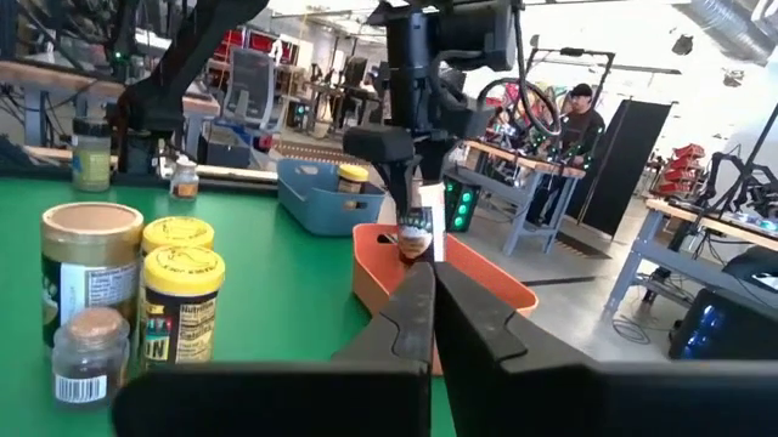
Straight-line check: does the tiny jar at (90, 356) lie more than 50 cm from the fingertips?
Nope.
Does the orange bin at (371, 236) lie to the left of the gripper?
Yep.
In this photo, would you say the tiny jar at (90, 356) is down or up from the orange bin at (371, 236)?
Down.
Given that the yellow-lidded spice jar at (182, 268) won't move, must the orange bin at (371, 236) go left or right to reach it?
Left.
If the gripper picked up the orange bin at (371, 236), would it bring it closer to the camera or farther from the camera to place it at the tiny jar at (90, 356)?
Closer.
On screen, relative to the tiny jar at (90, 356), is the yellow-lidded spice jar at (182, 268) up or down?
Up.
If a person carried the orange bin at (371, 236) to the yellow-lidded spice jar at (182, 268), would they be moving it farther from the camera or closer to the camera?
Closer.
